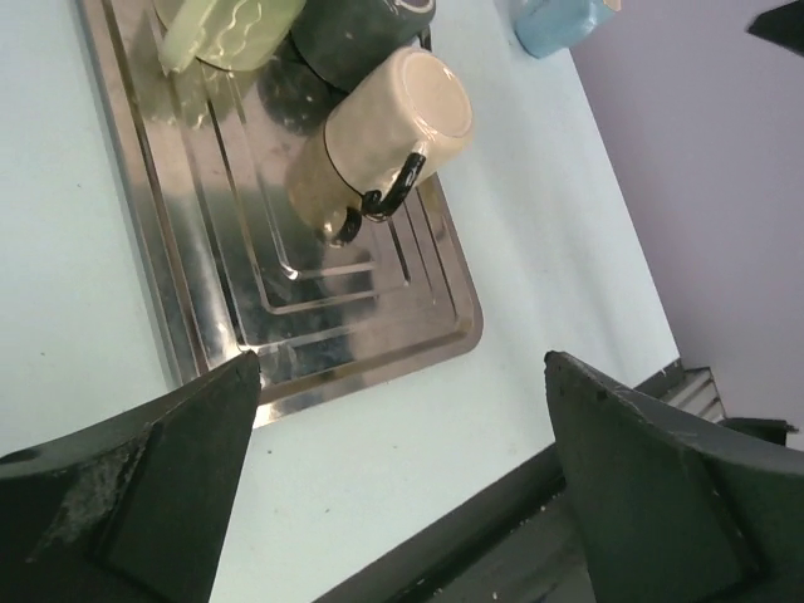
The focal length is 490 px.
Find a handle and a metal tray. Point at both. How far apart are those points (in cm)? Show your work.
Handle: pixel (378, 207), depth: about 35.7 cm
Metal tray: pixel (353, 317), depth: about 36.0 cm
Offset in the image plane: about 8.1 cm
Depth offset = 36.0 - 35.7 = 0.3 cm
Straight-line distance = sqrt(offset in the image plane^2 + depth offset^2) = sqrt(8.1^2 + 0.3^2) = 8.1 cm
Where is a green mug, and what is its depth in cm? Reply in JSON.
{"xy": [344, 38], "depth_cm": 36.9}
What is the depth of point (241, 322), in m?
0.30
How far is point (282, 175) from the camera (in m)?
0.35
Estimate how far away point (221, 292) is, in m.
0.30
